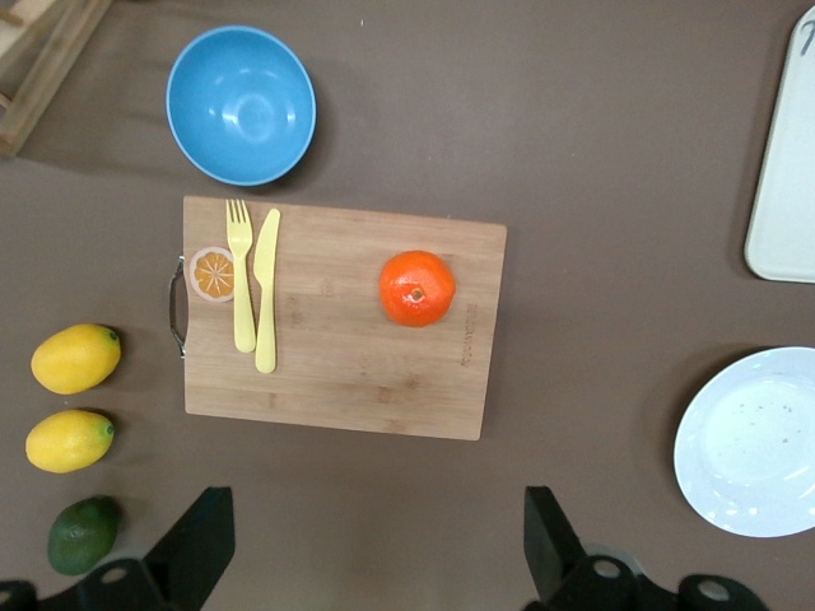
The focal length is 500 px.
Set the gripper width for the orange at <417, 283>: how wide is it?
around 71mm
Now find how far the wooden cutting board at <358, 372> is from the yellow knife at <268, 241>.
around 167mm
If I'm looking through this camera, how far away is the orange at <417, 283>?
around 459mm
